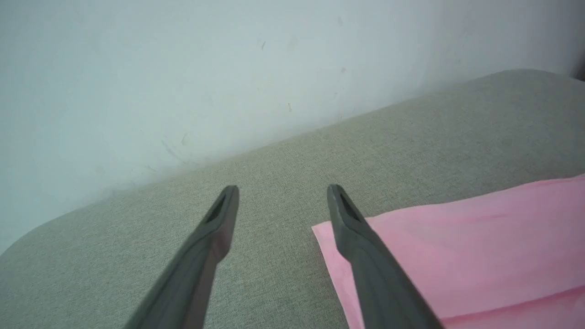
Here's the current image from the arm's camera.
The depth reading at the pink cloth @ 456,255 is 0.181 meters.
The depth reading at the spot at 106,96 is 0.344 meters.
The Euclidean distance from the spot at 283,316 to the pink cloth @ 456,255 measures 0.152 meters.
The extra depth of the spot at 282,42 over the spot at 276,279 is 0.181 meters.
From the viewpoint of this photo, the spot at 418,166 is 0.271 meters away.
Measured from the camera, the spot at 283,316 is 0.181 meters away.
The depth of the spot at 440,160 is 0.270 meters.
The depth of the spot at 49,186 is 0.404 meters.
